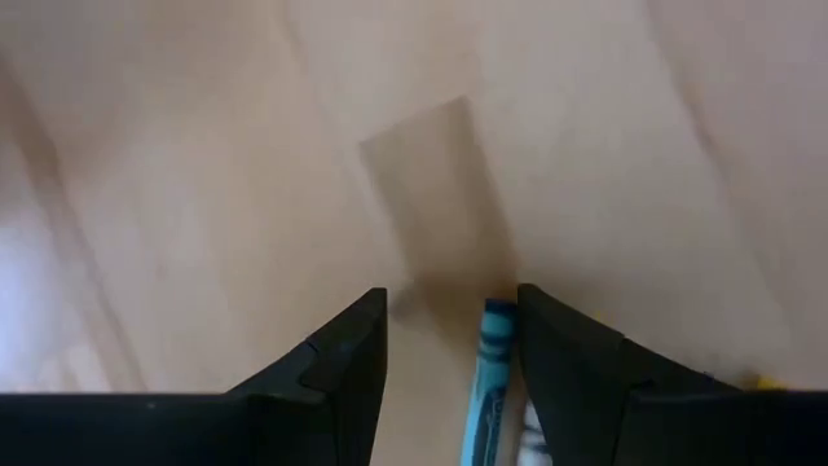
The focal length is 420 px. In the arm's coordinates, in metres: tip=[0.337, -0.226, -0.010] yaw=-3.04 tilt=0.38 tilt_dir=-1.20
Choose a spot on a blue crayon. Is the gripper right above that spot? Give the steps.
Blue crayon: at (489, 376)
Spot straight below the gripper: (455, 309)
Error right in the picture ~ 0.009 m
Error up in the picture ~ -0.016 m
Picture right, in the arm's axes = (cos(yaw), sin(yaw)) = (cos(-3.04), sin(-3.04)) = (-0.995, -0.101)
Picture up, in the arm's axes = (-sin(yaw), cos(yaw)) = (0.101, -0.995)
Move = error right * picture right + error up * picture up = 0.009 * (-0.995, -0.101) + (-0.016) * (0.101, -0.995) = (-0.011, 0.015) m
New position = tip + move = (0.337, -0.226) + (-0.011, 0.015) = (0.326, -0.211) m
Distance to move = sqrt((-0.011)**2 + 0.015**2) = 0.019 m
Lined up (within 0.02 m)? 0.019 < 0.02, so yes
